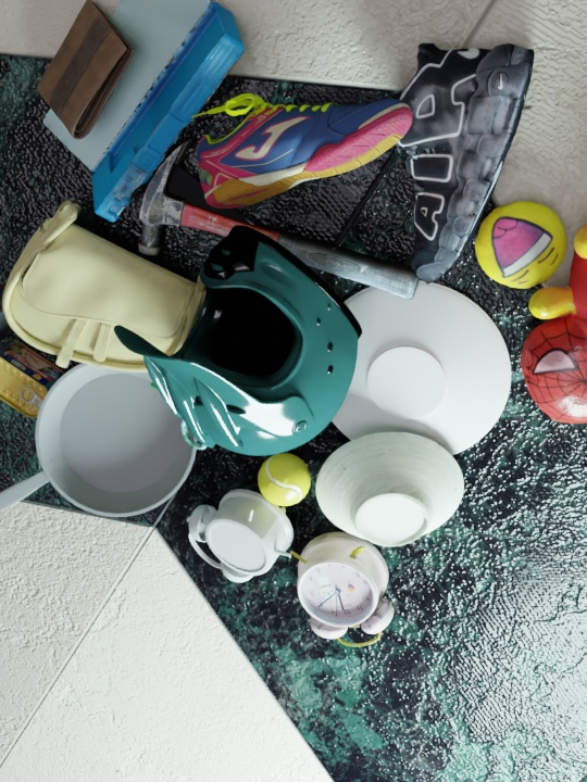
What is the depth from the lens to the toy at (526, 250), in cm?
105.1
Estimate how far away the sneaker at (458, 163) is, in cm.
101.9
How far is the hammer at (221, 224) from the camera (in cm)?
111.8
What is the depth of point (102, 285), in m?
1.118
